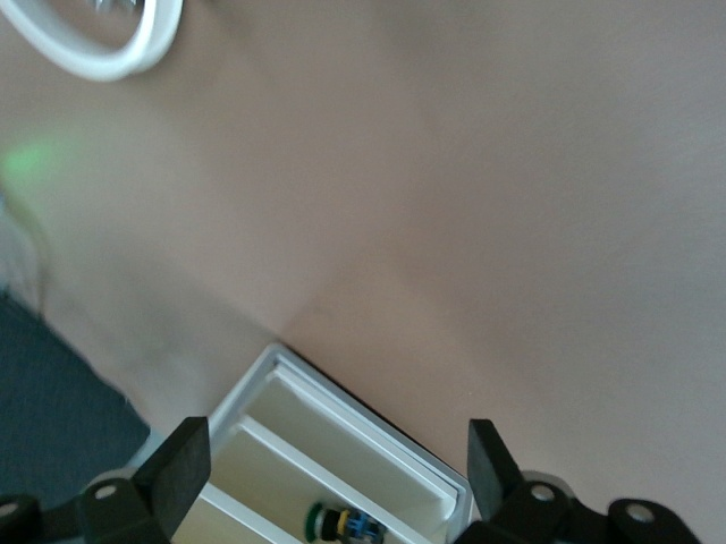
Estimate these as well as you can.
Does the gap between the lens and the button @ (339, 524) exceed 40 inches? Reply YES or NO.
NO.
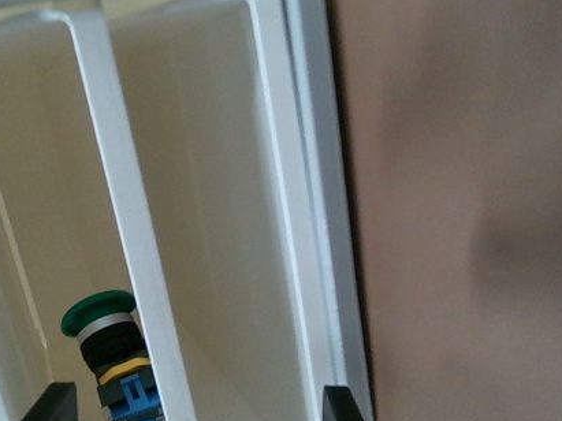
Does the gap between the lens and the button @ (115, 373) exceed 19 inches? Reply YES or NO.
NO.
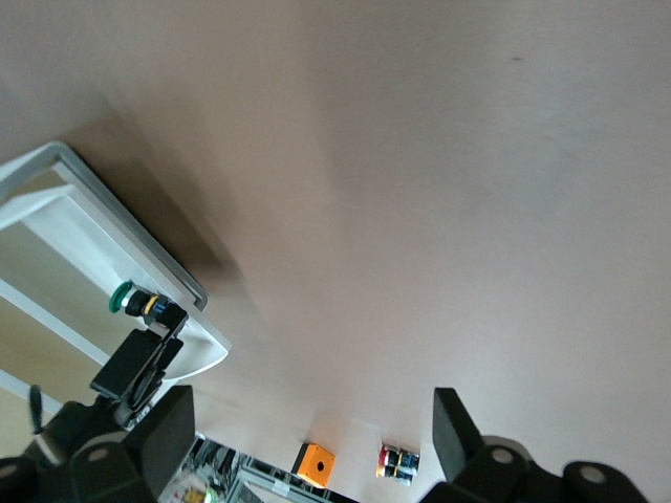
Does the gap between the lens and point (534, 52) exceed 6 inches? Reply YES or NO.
YES.
